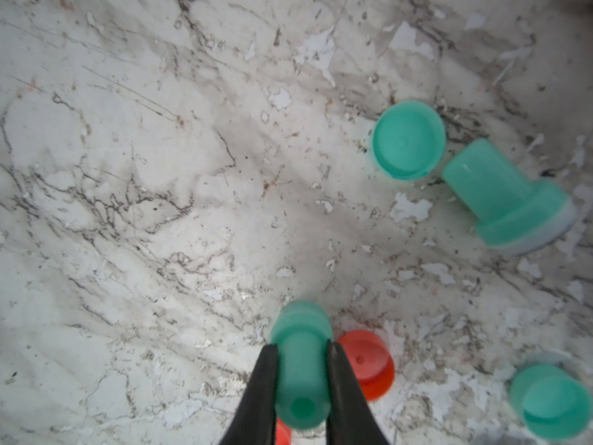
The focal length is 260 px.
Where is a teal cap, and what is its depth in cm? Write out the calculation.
Location: (408, 136)
Opposite edges: (379, 118), (438, 162)
Apparent size = √((438 − 379)² + (162 − 118)²) = 74 px
Physical size ≈ 2.7 cm
Distance from the camera = focal length × physical size ÷ apparent size = 260 × 2.7 ÷ 74 = 9.5 cm
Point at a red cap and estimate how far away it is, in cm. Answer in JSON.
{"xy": [367, 353], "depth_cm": 11.1}
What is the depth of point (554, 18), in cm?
9.2
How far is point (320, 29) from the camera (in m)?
0.100
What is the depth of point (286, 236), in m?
0.111
